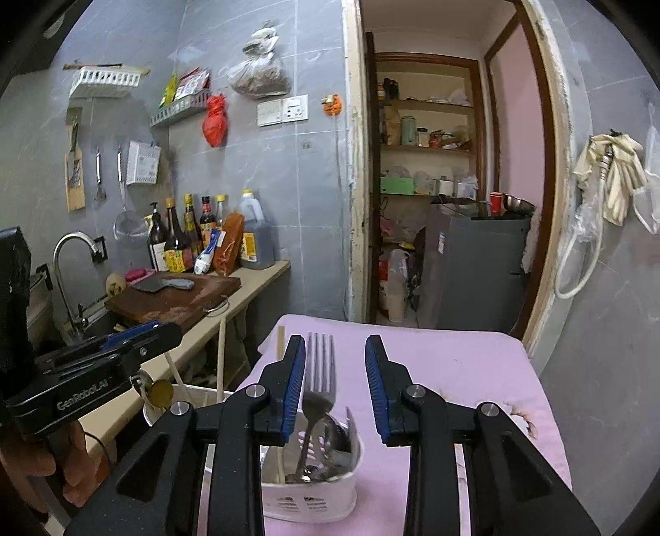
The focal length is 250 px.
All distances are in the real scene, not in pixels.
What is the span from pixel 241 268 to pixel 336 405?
1.990 ft

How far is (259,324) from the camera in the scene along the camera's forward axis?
3.224ft

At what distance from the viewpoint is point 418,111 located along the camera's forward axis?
1637 mm

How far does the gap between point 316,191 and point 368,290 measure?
0.40 meters

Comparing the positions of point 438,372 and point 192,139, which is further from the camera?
point 192,139

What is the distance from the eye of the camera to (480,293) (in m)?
1.09

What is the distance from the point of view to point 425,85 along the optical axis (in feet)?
4.96

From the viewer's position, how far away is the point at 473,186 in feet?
5.25

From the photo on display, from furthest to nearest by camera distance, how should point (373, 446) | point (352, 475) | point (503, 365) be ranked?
point (503, 365), point (373, 446), point (352, 475)

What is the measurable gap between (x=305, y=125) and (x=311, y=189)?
8.01 inches

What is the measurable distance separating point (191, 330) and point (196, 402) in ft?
1.06

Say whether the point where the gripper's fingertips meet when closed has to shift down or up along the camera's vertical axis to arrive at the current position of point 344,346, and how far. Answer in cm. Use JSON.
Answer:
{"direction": "down", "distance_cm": 8.2}

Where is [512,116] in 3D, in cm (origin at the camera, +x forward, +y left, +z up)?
(101.7, -110.9, 99.7)

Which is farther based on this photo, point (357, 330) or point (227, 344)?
point (227, 344)

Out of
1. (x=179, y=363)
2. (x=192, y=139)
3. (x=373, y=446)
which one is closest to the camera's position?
(x=373, y=446)

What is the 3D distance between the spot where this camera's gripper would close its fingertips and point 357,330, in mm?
349

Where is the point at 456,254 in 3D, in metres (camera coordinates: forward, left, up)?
(1.046, -0.562, 0.107)

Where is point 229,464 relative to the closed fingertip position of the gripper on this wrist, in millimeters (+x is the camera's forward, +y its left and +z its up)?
(-85, 25, -8)

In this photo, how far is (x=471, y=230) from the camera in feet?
3.25

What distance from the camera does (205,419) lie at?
0.210 feet

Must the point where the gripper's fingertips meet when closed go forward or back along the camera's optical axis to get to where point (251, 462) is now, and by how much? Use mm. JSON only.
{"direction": "back", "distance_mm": 82}

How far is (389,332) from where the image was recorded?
460 millimetres

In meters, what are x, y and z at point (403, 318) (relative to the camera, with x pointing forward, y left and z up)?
(1.827, -0.532, -0.303)

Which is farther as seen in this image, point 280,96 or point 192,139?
point 192,139

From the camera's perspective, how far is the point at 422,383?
13.63 inches

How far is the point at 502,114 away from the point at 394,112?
850 mm

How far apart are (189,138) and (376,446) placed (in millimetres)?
1085
